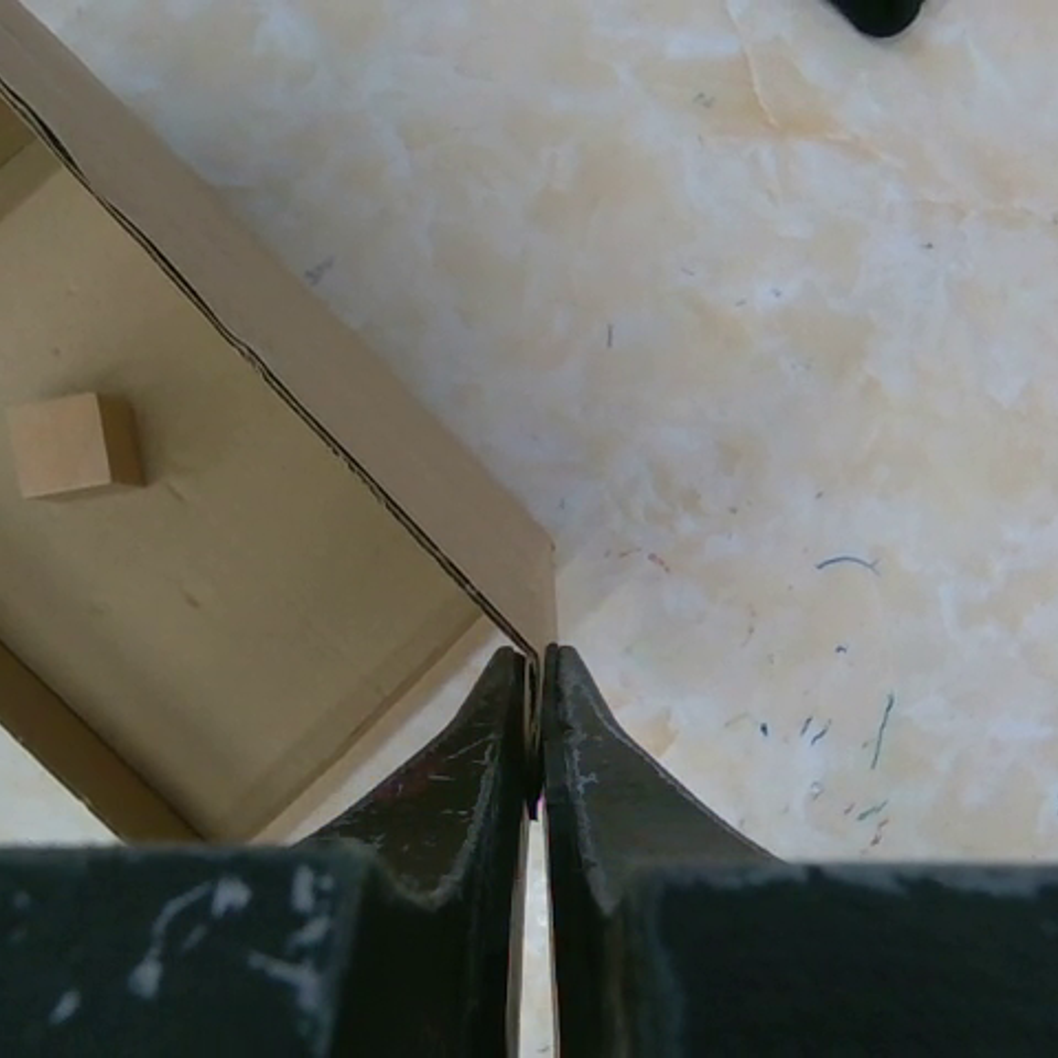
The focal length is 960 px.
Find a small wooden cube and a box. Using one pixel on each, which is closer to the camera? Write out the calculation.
Small wooden cube: pixel (73, 430), depth ≈ 25.3 cm
Box: pixel (190, 622), depth ≈ 27.9 cm
Compare the depths: 25.3 < 27.9
Closer: small wooden cube
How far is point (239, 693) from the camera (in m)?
0.280
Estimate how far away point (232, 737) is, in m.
0.279
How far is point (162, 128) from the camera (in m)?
0.285
